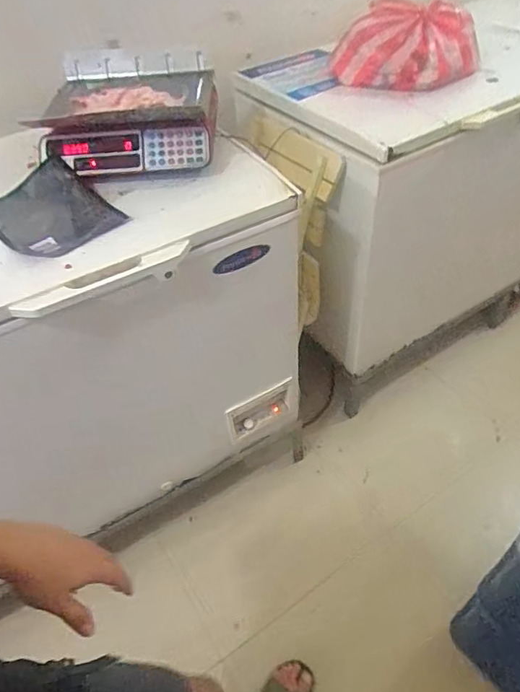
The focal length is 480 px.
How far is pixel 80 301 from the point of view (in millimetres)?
872

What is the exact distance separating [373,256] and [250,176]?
494 millimetres

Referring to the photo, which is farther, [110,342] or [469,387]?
[469,387]

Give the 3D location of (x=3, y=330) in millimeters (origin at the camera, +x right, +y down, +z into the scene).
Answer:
(-470, -29, 882)

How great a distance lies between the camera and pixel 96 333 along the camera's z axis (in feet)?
3.185

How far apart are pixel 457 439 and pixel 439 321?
420mm

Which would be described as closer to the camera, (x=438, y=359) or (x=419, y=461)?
(x=419, y=461)

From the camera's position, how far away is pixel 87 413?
1.158 meters

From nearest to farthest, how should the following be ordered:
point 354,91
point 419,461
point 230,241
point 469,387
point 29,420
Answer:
point 230,241 → point 29,420 → point 354,91 → point 419,461 → point 469,387

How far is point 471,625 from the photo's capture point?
1.161 meters

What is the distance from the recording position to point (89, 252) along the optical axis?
885mm

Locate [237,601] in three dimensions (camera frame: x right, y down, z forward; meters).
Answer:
(-0.066, 0.742, 1.384)

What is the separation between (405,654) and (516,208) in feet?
4.425

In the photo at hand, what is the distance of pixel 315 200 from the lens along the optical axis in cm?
124.0

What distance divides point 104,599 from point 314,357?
94.3 cm

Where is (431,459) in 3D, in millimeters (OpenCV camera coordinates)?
(585, 386, 1627)

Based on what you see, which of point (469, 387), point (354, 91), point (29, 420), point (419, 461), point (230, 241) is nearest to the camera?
point (230, 241)

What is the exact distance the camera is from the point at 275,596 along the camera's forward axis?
1.384 meters

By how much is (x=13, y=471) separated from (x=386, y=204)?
3.742 ft

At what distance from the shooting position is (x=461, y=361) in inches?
73.42

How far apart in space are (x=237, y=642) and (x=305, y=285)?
1.015 metres

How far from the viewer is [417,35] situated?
1.134 metres

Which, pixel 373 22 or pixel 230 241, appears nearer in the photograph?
pixel 230 241
